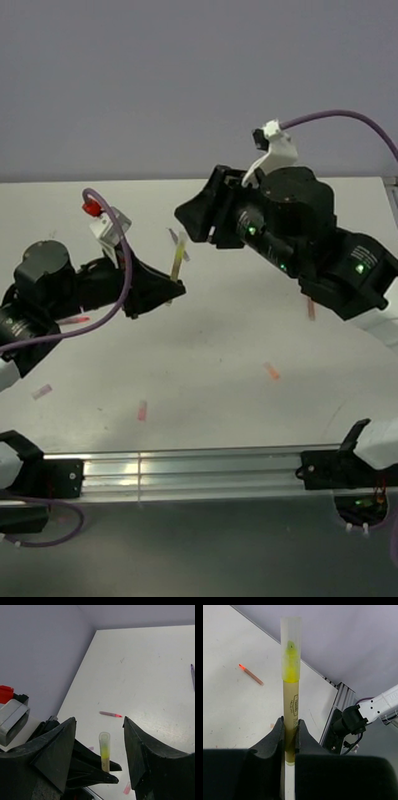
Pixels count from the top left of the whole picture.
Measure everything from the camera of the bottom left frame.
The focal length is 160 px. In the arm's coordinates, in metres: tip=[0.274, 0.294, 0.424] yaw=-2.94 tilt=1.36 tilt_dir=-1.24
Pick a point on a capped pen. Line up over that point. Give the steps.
Capped pen: pixel (104, 753)
Spot straight below the gripper: (180, 759)
Error right in the picture ≈ -0.026 m
Error up in the picture ≈ -0.021 m (measured parallel to the ground, though from here the point appears above the landing spot)
Picture right, in the arm's axes = (cos(yaw), sin(yaw)) = (cos(-2.94), sin(-2.94)) = (-0.980, -0.200)
Picture up, in the arm's axes = (-sin(yaw), cos(yaw)) = (0.200, -0.980)
Move = error right × picture right + error up × picture up = -0.026 × (-0.980, -0.200) + (-0.021) × (0.200, -0.980) = (0.021, 0.026) m
New position = tip + move = (0.274, 0.294) + (0.021, 0.026) = (0.295, 0.320) m
Length of the move = √(0.021² + 0.026²) = 0.033 m
Lined up already (within 0.02 m)? 0.033 ≥ 0.02, so no
